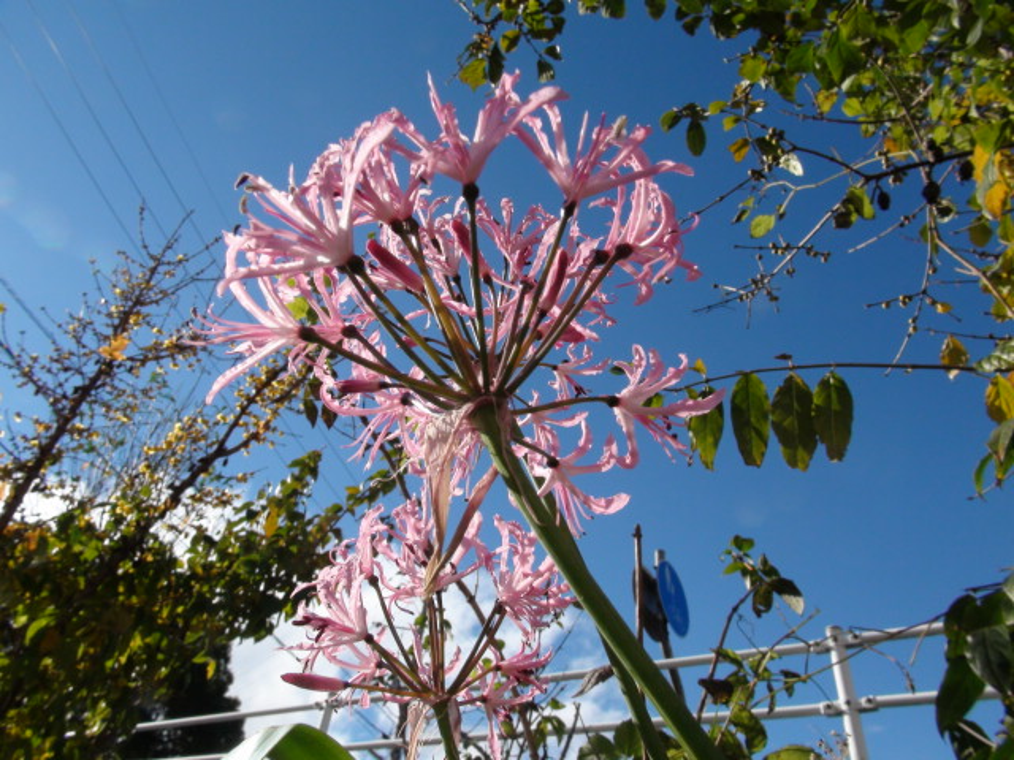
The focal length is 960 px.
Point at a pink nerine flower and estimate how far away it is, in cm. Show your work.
Location: (593, 159)
Edge pixels: (518, 138), (691, 173)
Span in the image = √((691 − 518)² + (173 − 138)²) = 177 px
Actual span ≈ 5.9 cm
Distance = focal length × actual span ÷ span in the image = 960 × 5.9 ÷ 177 = 32.0 cm
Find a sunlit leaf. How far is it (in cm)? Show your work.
Location: (794, 421)
Edge pixels: (791, 372), (799, 469)
Span in the image = √((799 − 791)² + (469 − 372)²) = 97 px
Actual span ≈ 4.8 cm
Distance = focal length × actual span ÷ span in the image = 960 × 4.8 ÷ 97 = 47.5 cm
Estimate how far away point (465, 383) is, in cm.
31.4
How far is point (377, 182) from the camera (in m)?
0.325
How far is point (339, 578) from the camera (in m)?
0.416
